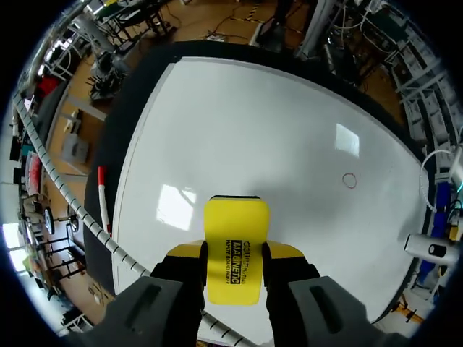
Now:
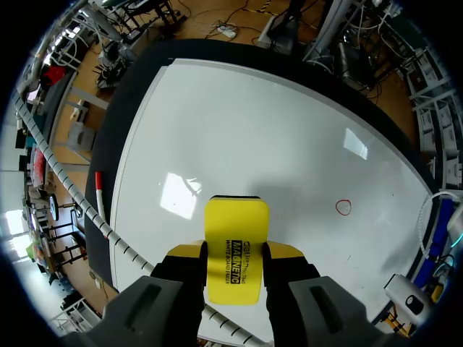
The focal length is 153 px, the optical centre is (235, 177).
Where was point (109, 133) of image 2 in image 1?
[114, 130]
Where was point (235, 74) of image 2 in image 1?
[239, 69]
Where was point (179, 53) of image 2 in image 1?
[184, 52]
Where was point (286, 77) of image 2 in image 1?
[284, 70]
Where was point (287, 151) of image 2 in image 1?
[294, 132]
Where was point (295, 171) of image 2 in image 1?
[304, 149]
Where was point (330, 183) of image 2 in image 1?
[336, 159]
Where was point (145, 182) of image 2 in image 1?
[155, 173]
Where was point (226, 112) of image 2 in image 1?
[234, 101]
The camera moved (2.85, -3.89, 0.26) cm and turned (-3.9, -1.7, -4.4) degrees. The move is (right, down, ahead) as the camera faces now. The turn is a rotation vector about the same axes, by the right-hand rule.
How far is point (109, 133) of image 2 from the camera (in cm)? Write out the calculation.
In image 1: (114, 130)
Lens distortion: too large to triangulate
Estimated depth ≈ 23.1 cm
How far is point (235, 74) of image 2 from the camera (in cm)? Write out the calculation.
In image 1: (239, 69)
Lens distortion: too large to triangulate
Estimated depth ≈ 20.6 cm
